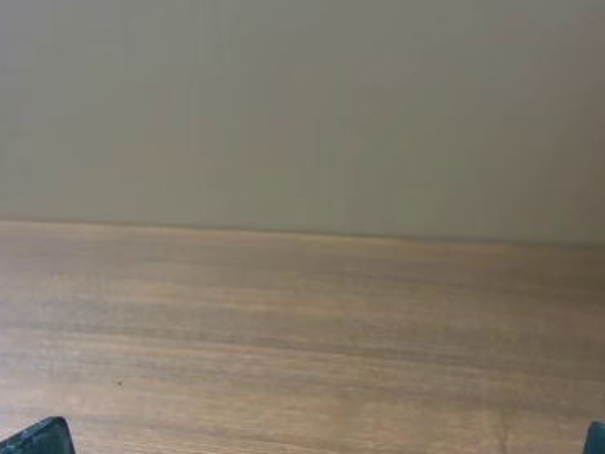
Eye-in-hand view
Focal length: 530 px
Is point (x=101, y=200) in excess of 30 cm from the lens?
Yes
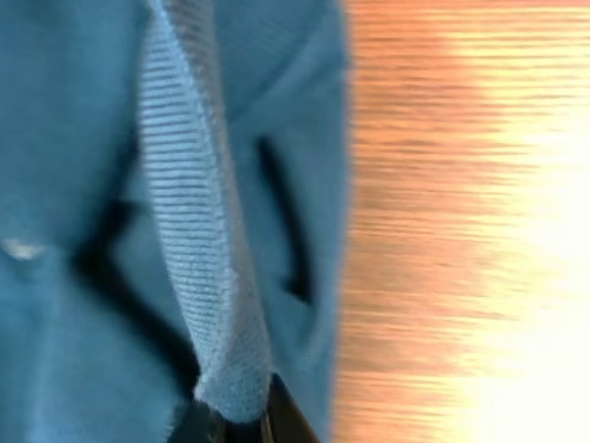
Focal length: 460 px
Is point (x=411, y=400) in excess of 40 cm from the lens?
No
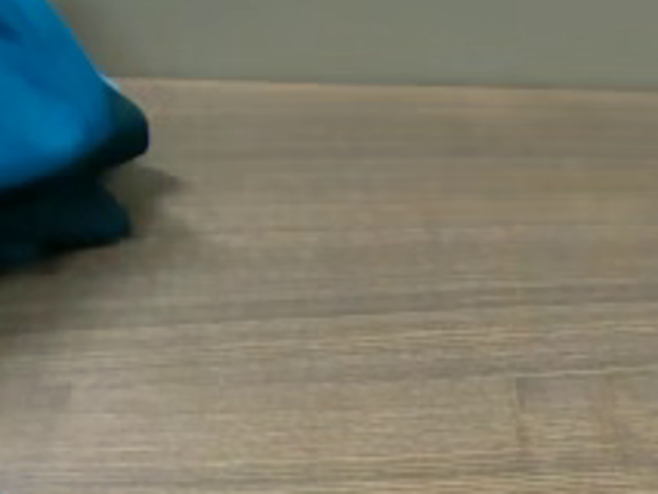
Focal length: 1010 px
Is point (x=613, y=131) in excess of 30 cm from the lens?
Yes
